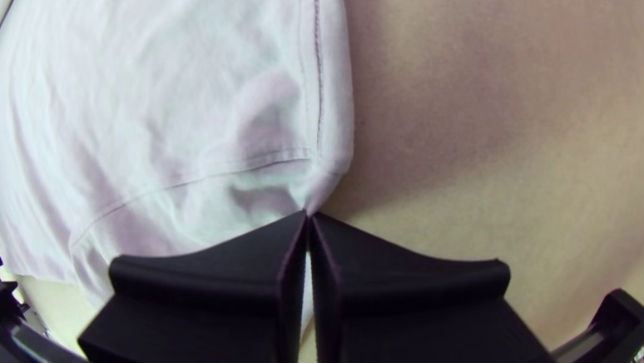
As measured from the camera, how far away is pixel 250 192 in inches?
4.36

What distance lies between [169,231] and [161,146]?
1.76 inches

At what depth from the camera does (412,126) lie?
0.328 feet

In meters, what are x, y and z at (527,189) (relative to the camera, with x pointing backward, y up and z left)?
(-0.102, -0.007, -0.090)

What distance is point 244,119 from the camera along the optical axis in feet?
0.326

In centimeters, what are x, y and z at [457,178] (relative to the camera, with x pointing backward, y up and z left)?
(-10.4, 0.0, -5.3)

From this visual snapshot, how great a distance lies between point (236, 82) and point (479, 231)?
0.118m

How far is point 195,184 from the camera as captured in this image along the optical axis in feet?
0.374

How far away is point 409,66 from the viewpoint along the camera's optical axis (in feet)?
0.303

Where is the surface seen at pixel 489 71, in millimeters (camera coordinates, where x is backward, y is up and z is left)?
(-88, 39, -64)

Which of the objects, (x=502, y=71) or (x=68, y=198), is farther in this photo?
(x=68, y=198)

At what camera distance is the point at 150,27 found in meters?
0.096

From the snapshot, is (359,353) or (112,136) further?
(112,136)

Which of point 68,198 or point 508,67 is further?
point 68,198

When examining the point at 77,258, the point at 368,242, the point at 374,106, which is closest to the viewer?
the point at 368,242

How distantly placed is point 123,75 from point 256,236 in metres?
0.105

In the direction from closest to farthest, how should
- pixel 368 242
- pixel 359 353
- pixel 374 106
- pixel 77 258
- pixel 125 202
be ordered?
pixel 359 353 → pixel 368 242 → pixel 374 106 → pixel 125 202 → pixel 77 258

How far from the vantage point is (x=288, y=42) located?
89 millimetres

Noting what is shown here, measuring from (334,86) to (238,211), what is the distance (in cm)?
6.3

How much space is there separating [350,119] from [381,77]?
19 mm

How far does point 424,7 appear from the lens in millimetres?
84

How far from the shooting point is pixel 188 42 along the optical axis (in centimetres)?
9.7
